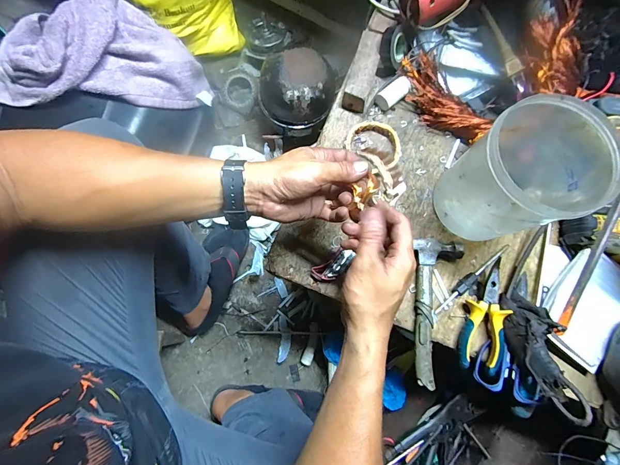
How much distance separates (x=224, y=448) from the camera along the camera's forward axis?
0.425m

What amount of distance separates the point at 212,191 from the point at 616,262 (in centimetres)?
56.0

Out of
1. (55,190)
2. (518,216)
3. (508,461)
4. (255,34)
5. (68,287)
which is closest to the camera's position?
(55,190)

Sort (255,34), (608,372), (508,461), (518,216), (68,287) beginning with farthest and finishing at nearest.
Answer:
(255,34) > (508,461) > (608,372) > (68,287) > (518,216)

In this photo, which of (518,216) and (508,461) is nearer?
(518,216)

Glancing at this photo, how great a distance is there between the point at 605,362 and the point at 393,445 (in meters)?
0.373

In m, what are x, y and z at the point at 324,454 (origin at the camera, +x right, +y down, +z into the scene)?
(0.013, 0.201, 0.284)

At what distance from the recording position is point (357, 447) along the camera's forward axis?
0.274 m

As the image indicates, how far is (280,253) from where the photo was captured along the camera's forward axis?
18.78 inches

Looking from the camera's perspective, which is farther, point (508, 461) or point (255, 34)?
point (255, 34)

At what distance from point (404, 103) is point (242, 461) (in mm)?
581

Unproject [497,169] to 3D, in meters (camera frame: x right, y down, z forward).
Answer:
(0.197, -0.066, 0.331)

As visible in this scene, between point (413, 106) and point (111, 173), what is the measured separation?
0.455m

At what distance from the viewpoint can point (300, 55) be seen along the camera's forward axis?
2.222ft

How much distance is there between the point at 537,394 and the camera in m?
0.398

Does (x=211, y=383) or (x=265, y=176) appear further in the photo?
(x=211, y=383)

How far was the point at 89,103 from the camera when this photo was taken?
532mm

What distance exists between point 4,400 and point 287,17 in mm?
1017

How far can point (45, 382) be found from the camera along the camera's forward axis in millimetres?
245

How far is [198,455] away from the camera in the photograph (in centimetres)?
41.3

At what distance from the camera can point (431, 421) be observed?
1.976 ft

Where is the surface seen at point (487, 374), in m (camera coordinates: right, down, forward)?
(0.242, 0.193, 0.429)

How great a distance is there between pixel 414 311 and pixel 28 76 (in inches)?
27.31
